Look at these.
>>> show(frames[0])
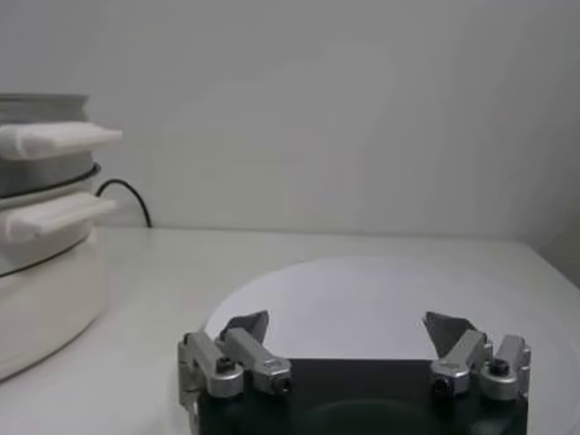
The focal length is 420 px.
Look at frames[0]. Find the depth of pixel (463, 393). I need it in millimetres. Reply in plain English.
The estimated depth of pixel (463, 393) from the camera is 139 mm.

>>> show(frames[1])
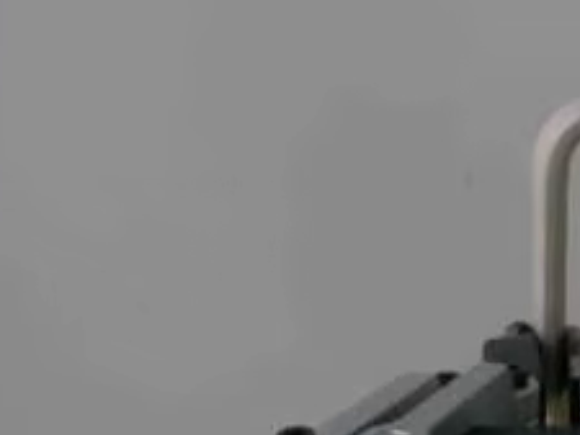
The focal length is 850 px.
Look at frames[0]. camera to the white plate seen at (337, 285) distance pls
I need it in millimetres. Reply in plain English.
The white plate seen at (337, 285) sits 472 mm from the camera.

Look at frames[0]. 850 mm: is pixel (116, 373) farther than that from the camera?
Nope.

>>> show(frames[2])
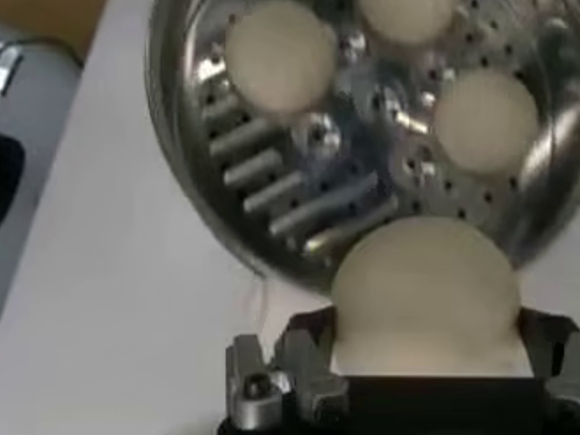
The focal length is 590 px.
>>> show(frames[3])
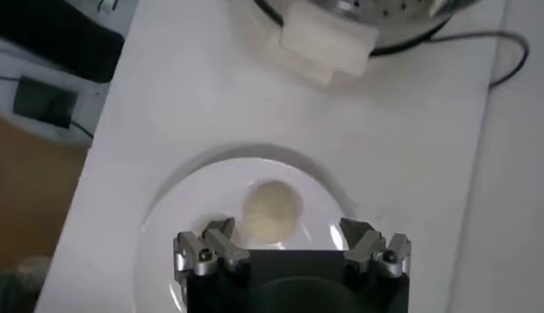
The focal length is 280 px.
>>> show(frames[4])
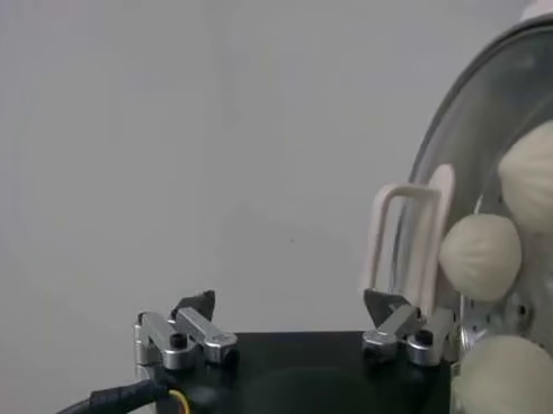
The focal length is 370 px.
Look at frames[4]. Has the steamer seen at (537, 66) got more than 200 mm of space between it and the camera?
Yep.

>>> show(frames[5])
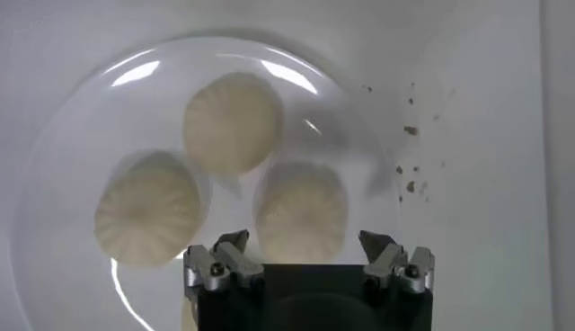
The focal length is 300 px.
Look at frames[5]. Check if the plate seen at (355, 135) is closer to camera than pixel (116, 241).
Nope.

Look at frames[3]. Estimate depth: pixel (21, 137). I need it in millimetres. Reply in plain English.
Pixel (21, 137) has a depth from the camera of 1043 mm.

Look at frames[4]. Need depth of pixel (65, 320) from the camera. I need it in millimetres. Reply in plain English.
Looking through the camera, pixel (65, 320) is about 630 mm away.

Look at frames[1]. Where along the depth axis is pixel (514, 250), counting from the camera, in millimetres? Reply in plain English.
The camera is separated from pixel (514, 250) by 560 mm.

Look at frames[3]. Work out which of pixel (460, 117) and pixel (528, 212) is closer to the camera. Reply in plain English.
Looking at pixel (460, 117) and pixel (528, 212), what sits nearer the lens is pixel (528, 212).

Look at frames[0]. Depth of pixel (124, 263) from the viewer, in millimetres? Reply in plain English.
The distance between the lens and pixel (124, 263) is 594 mm.

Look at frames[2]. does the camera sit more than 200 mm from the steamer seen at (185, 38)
Yep.

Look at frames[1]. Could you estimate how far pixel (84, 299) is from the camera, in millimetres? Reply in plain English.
The distance from the camera to pixel (84, 299) comes out to 650 mm.

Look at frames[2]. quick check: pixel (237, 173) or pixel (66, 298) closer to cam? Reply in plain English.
Comparing pixel (237, 173) with pixel (66, 298), the nearer to the camera is pixel (237, 173).

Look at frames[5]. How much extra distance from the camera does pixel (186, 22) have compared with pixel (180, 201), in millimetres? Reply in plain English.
The camera's distance to pixel (186, 22) is greater than its distance to pixel (180, 201) by 40 mm.

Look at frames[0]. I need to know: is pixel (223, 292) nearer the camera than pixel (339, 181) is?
Yep.

